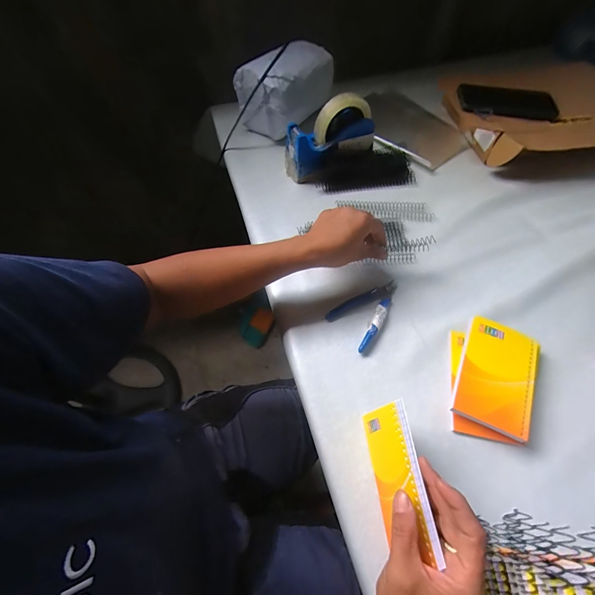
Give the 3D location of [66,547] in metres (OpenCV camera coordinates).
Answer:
(-0.128, 0.138, 0.169)

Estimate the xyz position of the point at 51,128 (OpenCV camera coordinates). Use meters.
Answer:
(-0.677, -0.465, 0.843)

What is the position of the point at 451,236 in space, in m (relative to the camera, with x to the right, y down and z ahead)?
(0.258, -0.102, 0.512)

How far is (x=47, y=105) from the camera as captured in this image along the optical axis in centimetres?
76.6

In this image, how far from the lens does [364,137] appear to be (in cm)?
56.1

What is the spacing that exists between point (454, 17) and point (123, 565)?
110.6 cm

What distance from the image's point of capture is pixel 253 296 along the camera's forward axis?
1.25m

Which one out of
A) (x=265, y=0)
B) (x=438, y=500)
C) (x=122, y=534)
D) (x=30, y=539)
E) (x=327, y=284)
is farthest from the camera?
(x=265, y=0)

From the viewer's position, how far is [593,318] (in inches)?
17.08

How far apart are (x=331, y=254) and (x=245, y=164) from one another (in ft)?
1.17

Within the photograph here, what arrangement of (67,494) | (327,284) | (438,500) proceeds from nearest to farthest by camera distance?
(67,494)
(438,500)
(327,284)

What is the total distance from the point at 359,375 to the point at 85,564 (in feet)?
0.99

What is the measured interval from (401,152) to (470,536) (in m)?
0.59

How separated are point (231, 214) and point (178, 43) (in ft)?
1.89

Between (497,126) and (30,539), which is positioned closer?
(30,539)

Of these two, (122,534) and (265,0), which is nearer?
(122,534)

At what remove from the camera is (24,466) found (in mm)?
163

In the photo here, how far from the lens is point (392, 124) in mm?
732

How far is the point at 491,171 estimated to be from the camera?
1.947 feet

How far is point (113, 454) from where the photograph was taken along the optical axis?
0.713ft

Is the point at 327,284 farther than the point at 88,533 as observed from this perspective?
Yes

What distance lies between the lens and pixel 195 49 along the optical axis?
2.387ft

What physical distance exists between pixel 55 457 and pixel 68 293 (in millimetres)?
115
